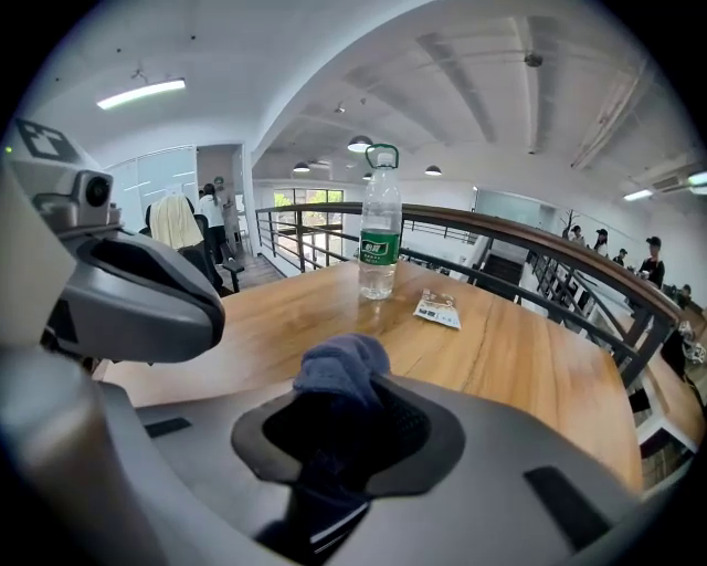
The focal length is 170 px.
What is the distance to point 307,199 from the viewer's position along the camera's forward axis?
5123 millimetres

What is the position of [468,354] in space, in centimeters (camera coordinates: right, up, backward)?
(20.7, -11.5, -25.3)

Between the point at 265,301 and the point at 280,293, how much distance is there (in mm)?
45

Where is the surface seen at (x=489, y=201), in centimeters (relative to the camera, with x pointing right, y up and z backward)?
(404.9, 262.3, -378.3)

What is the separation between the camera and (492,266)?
4.003 metres

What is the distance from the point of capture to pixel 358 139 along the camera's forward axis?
2.319m

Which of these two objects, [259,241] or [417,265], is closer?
[417,265]

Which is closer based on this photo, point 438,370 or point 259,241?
point 438,370

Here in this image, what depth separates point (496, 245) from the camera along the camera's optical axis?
4065 millimetres

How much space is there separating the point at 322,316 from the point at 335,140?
561.8 centimetres

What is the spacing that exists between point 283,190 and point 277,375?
5.809 meters

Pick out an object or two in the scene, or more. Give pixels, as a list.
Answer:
- cloth (343, 365)

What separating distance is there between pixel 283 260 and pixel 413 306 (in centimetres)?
269.4

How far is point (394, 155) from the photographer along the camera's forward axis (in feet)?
0.847

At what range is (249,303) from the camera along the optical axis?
1.235ft

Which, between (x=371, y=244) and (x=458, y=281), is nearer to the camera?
(x=371, y=244)

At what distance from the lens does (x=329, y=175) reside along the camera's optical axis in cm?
488.9

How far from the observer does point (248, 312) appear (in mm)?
345
